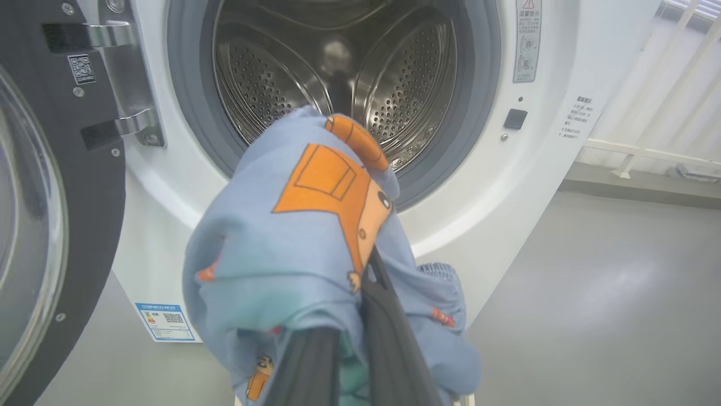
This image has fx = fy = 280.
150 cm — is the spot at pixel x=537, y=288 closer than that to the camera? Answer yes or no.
Yes.
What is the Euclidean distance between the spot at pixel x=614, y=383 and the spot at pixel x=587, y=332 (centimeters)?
Roughly 13 cm.
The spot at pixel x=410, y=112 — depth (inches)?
Roughly 26 in.
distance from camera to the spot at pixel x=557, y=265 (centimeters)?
Roughly 88 cm.
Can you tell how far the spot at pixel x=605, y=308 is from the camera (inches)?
Roughly 30 in.
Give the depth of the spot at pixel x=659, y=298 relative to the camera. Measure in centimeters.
Roughly 82 cm.
